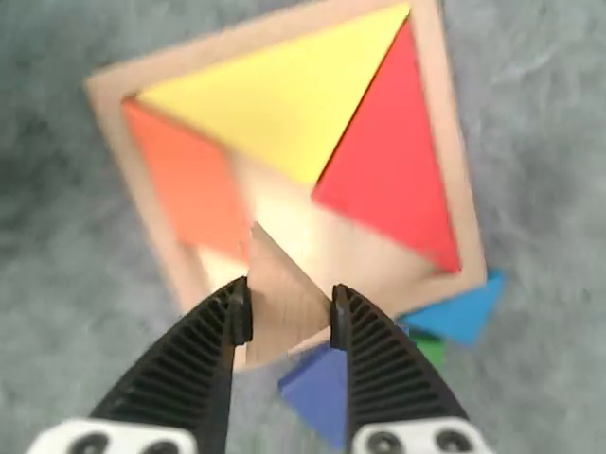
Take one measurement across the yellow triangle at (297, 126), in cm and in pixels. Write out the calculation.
Actual span ≈ 4.8 cm
Endpoints: (271, 47), (315, 179)
Span in pixels = sqrt((315 - 271)^2 + (179 - 47)^2) = 139 px
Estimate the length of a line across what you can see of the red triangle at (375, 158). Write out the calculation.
Actual span ≈ 4.0 cm
Endpoints: (326, 169), (431, 146)
Span in pixels = sqrt((431 - 326)^2 + (169 - 146)^2) = 107 px
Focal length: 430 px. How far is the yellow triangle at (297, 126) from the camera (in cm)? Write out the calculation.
Distance from the camera = focal length * actual span / span in pixels = 430 * 4.8 / 139 = 14.8 cm
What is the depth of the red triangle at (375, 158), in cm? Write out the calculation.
Distance from the camera = focal length * actual span / span in pixels = 430 * 4.0 / 107 = 16.1 cm
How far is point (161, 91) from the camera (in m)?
0.146
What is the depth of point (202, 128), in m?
0.150
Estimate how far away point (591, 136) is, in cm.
17.3
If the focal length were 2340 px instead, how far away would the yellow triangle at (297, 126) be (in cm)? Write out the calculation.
Distance from the camera = focal length * actual span / span in pixels = 2340 * 4.8 / 139 = 80.8 cm
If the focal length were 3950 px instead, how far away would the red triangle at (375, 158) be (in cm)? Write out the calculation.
Distance from the camera = focal length * actual span / span in pixels = 3950 * 4.0 / 107 = 147.7 cm
